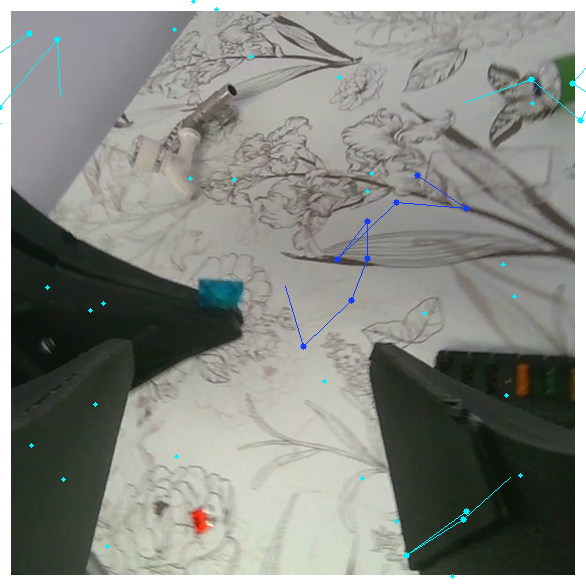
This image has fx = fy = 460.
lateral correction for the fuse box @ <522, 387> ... right
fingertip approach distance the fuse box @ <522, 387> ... 59 millimetres
